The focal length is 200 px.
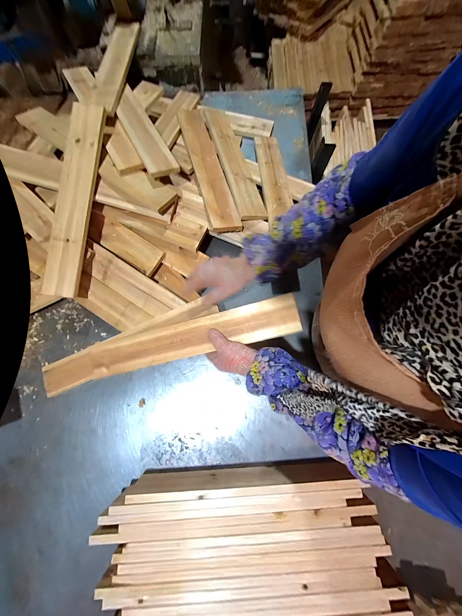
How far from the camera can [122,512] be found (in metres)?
0.389

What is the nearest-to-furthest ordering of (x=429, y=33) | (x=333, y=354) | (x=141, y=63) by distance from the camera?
(x=333, y=354), (x=141, y=63), (x=429, y=33)

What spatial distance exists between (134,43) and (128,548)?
1389 millimetres

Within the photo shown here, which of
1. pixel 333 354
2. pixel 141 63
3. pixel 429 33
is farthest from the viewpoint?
pixel 429 33

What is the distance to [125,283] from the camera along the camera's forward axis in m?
0.538

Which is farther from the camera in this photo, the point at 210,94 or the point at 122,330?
the point at 210,94

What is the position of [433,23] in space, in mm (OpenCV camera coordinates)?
(971, -1362, 979)

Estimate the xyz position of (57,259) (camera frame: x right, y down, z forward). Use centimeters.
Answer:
(-42.1, -11.9, 49.7)

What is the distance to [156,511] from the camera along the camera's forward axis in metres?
0.396

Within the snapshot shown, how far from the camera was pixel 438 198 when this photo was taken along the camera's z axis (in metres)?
0.162

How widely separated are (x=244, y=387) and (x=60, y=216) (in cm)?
62.8

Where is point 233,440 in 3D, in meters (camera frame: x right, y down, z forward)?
(0.007, 0.323, 0.499)

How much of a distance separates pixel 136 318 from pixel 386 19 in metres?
1.767

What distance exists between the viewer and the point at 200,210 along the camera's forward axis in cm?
57.7

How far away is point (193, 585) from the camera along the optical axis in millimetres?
362

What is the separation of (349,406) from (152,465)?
0.479m

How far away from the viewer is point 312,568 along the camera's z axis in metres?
0.373

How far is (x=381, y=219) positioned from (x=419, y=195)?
1.66 inches

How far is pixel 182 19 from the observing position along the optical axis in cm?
72.6

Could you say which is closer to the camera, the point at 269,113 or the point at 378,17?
the point at 269,113

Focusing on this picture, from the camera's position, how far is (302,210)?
0.368m

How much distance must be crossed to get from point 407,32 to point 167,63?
1.236 metres

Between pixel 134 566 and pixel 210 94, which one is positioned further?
pixel 210 94
